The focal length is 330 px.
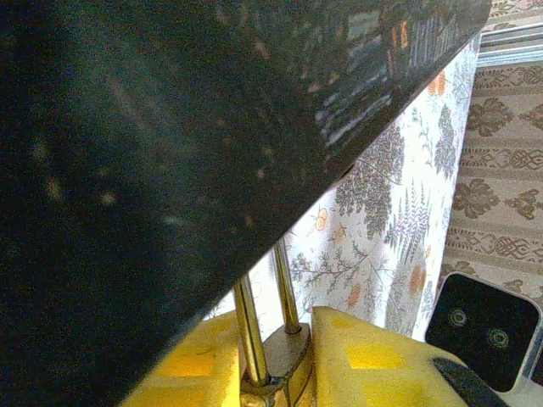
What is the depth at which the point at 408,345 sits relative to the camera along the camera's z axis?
69 millimetres

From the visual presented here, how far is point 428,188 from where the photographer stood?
400 millimetres

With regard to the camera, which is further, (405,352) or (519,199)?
(519,199)

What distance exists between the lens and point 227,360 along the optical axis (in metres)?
0.066

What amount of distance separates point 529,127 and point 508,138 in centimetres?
3.0

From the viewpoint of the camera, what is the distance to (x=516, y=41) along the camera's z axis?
1.726ft

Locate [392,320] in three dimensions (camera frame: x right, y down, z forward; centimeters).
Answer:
(12.9, 12.7, 35.9)

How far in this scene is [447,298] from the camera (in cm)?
16.5

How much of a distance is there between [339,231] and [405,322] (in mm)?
239

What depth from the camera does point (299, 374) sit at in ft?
0.262

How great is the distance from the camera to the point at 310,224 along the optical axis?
0.204 metres

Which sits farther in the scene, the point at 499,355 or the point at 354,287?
the point at 354,287

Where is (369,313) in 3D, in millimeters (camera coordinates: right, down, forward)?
(88, 101, 304)

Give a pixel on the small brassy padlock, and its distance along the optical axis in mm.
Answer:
(288, 357), 83 mm

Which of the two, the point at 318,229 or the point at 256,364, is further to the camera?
the point at 318,229

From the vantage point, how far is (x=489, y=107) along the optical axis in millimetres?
562

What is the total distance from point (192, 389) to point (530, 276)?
1.948 ft

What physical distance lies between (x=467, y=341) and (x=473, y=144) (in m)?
0.514
